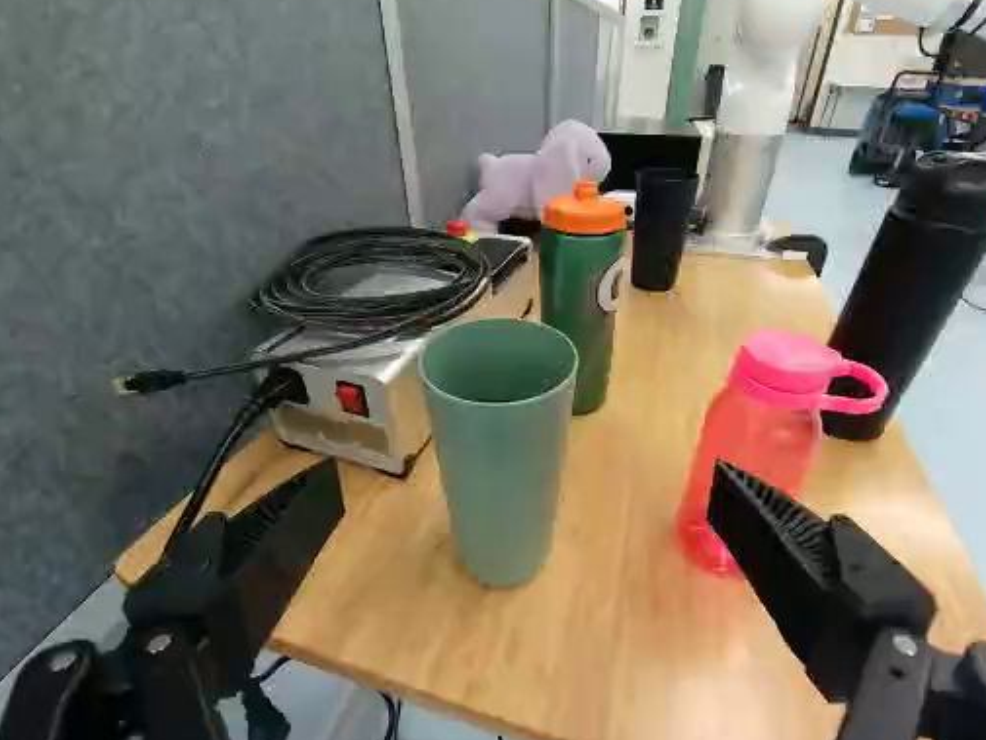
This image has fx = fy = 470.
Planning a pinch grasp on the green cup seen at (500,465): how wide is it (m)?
Best guess: 0.070 m.
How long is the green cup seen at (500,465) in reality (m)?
About 0.177 m, I think.
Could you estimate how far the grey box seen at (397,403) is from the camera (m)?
0.363 m, roughly.
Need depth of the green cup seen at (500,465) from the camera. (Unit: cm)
Maybe 24.4 cm.
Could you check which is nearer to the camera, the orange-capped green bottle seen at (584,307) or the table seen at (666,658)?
Pretty sure it's the table.
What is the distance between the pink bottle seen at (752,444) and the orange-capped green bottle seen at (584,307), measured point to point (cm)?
roughly 18.3 cm
